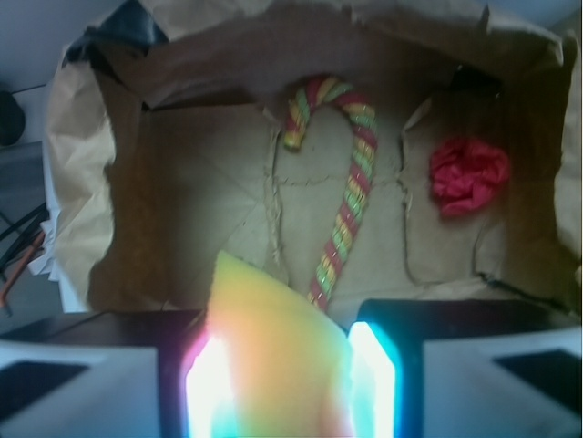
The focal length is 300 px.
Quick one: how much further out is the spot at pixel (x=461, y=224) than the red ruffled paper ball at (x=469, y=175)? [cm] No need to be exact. About 3cm
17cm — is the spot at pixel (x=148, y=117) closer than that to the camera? No
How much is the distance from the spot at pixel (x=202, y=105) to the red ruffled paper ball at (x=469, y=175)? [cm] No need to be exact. About 21cm
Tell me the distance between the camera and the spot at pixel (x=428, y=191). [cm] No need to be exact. About 24cm
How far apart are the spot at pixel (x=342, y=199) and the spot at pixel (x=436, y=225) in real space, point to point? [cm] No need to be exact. About 8cm
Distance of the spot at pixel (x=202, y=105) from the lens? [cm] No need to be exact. About 24cm
